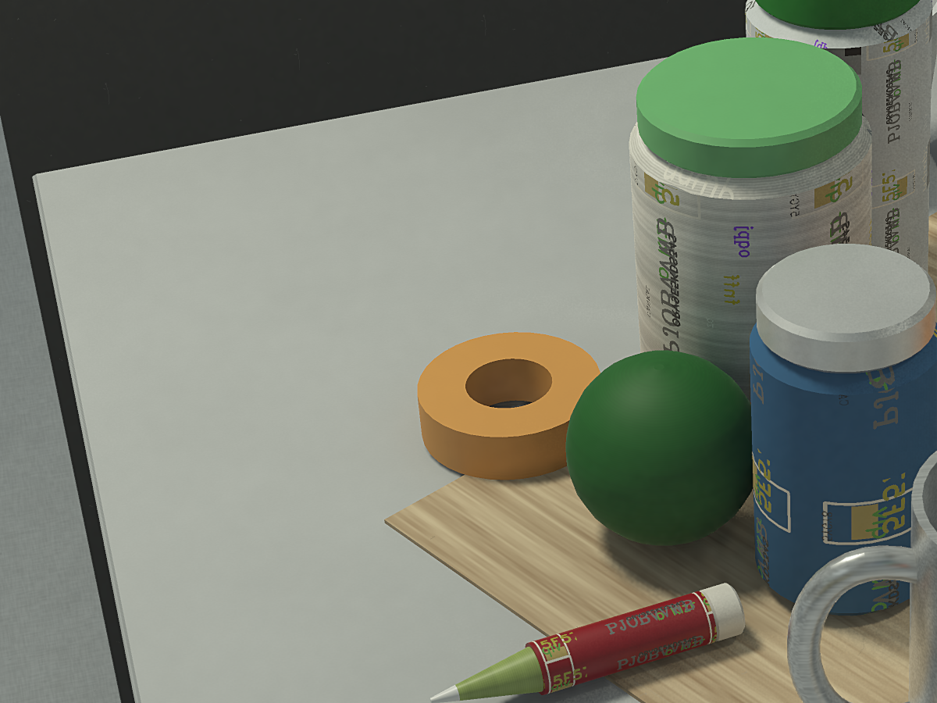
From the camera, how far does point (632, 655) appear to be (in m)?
0.843

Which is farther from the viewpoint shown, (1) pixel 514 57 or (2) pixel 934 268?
(1) pixel 514 57

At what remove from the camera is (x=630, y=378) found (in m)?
0.876

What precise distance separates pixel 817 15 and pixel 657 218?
0.101 meters

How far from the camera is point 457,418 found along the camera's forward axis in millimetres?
945

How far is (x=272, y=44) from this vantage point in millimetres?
1327

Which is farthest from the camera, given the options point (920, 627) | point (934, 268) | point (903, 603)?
point (934, 268)

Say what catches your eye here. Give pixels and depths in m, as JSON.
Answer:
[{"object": "marker", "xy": [608, 646], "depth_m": 0.841}, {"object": "jar", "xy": [840, 412], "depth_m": 0.813}]

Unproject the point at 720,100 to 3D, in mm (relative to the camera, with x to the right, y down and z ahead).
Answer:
(85, -85, 888)

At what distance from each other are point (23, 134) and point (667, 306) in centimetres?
51.2

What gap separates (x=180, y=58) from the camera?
131.9cm

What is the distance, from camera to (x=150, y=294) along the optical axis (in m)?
1.072

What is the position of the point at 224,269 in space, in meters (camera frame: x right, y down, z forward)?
(-0.101, -0.034, 1.084)

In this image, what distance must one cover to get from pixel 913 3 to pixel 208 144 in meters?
0.364

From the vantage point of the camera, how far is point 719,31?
4.537 ft

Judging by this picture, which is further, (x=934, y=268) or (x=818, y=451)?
(x=934, y=268)

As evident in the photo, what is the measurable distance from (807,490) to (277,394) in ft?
0.819

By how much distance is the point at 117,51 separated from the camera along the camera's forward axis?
1309 millimetres
